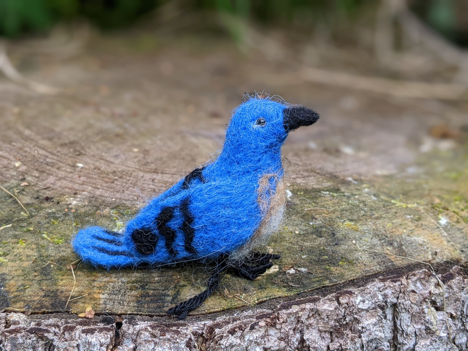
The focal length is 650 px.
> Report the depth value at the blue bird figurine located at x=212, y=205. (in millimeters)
245
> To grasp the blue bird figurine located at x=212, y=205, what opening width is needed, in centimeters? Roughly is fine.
5
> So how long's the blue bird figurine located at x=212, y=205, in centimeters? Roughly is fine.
10
